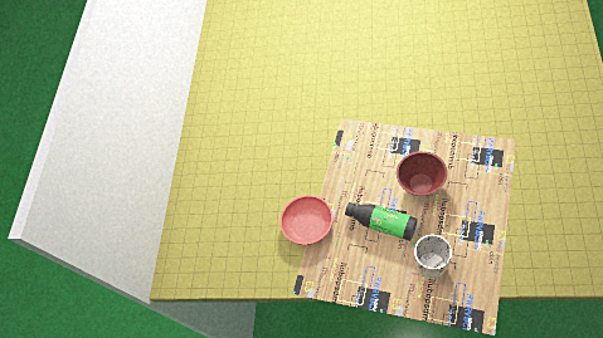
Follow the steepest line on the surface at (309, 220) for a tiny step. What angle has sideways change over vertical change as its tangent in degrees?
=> 90
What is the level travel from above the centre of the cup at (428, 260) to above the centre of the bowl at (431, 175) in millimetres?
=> 191
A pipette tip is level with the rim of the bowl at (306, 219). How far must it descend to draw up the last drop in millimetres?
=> 26
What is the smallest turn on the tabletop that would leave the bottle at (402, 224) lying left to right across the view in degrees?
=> 24
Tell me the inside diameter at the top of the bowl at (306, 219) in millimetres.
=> 110
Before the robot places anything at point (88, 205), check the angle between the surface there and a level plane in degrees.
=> 90
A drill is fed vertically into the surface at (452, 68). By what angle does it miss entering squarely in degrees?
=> 0
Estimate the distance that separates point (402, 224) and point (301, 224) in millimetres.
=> 228
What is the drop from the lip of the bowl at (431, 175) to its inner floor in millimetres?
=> 48
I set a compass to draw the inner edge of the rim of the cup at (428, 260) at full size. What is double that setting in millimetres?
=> 65
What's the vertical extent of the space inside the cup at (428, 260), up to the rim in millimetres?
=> 83
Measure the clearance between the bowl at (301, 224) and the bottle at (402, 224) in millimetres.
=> 26
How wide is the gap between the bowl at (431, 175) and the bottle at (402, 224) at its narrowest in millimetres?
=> 45
